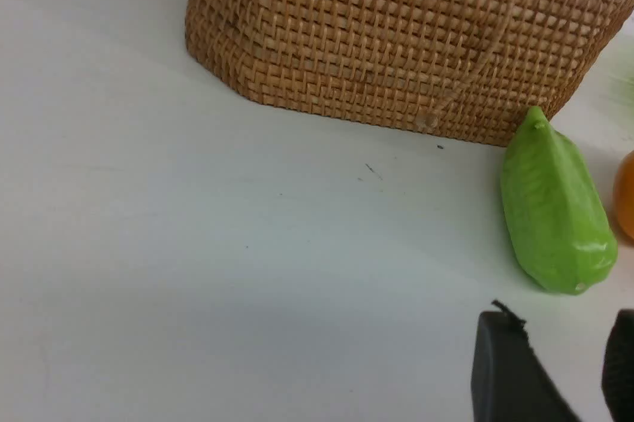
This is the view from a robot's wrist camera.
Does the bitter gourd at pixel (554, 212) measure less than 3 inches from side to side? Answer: Yep.
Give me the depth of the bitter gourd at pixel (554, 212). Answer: Estimated at 27 centimetres.
